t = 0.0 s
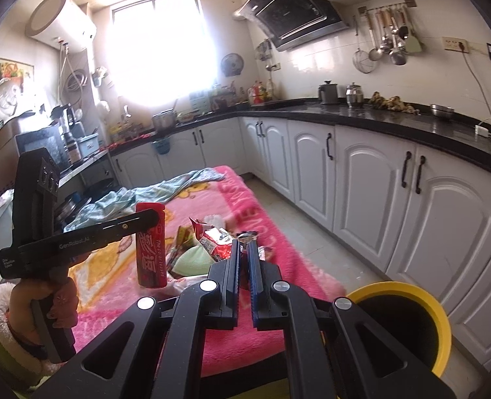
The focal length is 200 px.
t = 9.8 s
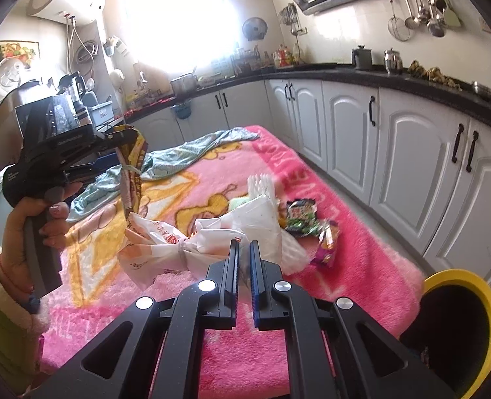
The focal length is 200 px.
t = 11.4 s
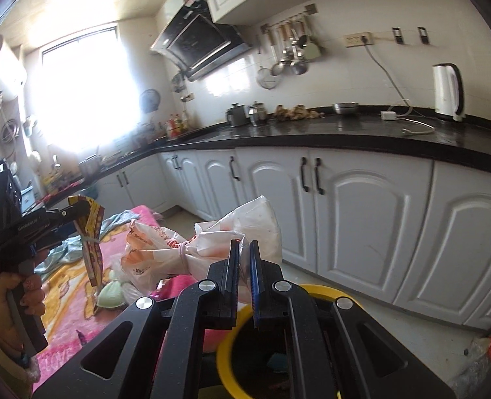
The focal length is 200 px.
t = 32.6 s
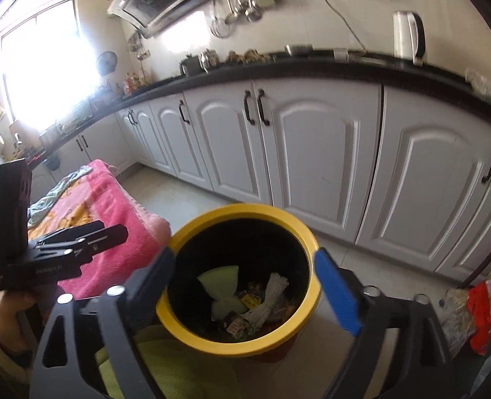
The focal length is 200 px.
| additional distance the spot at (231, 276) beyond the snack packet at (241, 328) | 70 mm |
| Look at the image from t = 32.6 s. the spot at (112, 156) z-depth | 1599 mm |
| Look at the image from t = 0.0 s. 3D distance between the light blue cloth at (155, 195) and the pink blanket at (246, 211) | 413 mm |
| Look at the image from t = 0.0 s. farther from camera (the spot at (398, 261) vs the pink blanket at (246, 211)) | The spot at (398, 261) |
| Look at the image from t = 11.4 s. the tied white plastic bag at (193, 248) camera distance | 152 mm |
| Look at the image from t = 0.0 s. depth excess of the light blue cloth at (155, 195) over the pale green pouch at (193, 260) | 366 mm |
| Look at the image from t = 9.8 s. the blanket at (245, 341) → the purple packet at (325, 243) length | 155 mm |
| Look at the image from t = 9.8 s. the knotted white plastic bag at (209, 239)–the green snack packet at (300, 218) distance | 187 mm |
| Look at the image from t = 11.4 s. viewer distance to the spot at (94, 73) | 1528 mm |
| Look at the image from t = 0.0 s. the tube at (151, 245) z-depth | 183 mm |
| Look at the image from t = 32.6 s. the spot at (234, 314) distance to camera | 370 mm |
